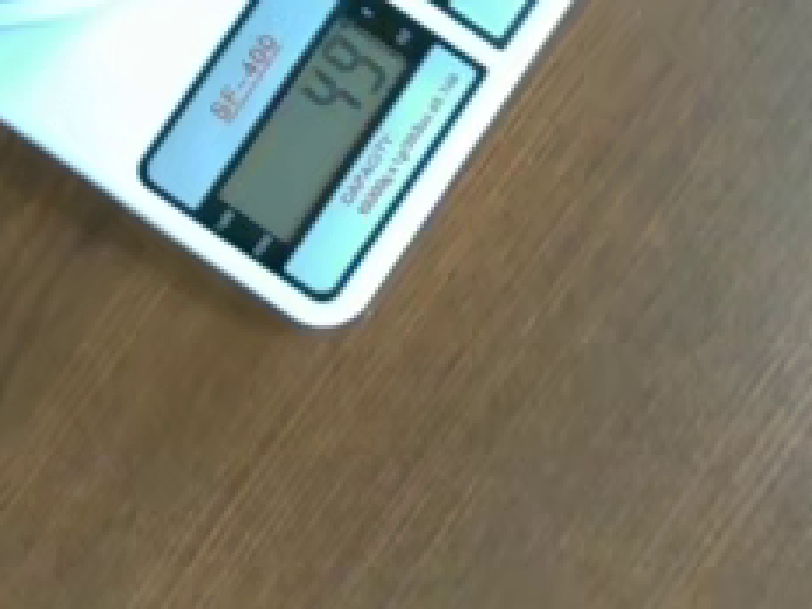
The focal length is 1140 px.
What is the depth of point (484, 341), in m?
0.280
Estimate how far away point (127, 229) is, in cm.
28.9
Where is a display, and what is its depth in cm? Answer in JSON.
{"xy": [355, 68], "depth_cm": 26.9}
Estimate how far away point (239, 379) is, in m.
0.284
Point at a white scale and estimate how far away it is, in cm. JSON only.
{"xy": [267, 75], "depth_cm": 26.9}
